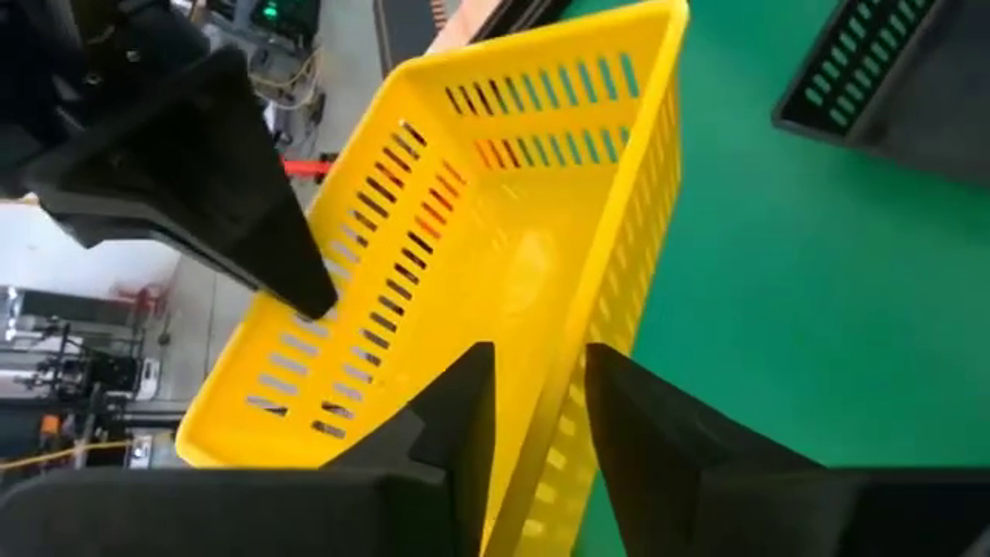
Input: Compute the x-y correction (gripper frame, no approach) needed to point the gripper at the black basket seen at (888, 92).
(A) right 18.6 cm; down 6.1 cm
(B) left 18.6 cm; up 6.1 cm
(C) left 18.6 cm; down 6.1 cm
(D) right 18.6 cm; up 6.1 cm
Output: D
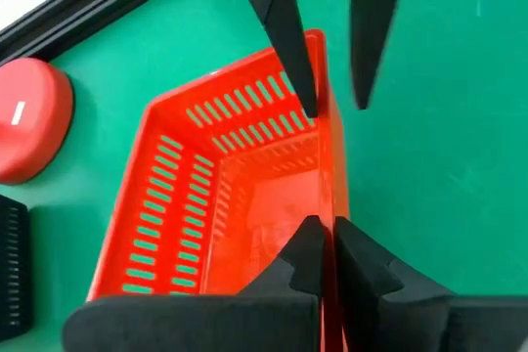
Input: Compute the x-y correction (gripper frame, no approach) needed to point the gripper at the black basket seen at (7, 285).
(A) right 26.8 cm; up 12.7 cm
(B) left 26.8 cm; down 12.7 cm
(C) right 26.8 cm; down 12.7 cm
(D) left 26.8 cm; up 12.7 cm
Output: B
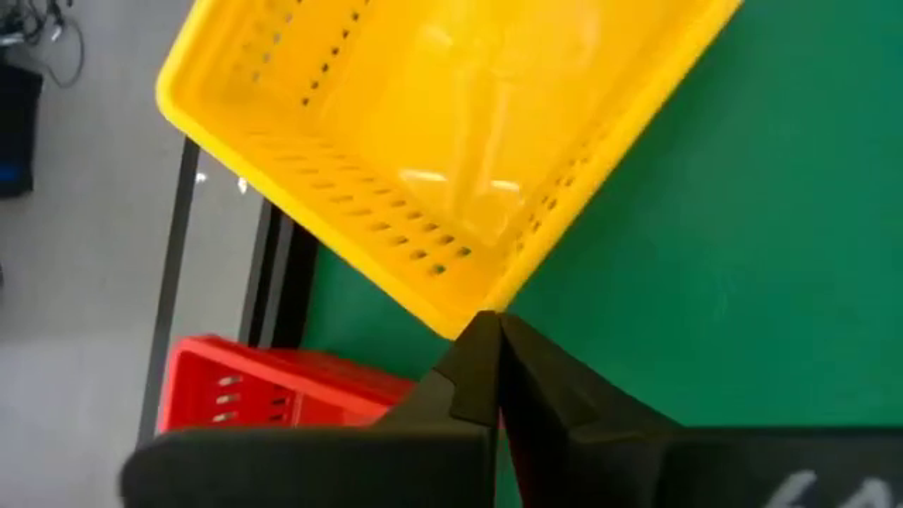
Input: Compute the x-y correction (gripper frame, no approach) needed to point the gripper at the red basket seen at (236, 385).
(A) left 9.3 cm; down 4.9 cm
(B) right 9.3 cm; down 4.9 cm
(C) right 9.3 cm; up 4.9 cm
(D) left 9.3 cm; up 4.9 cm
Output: A
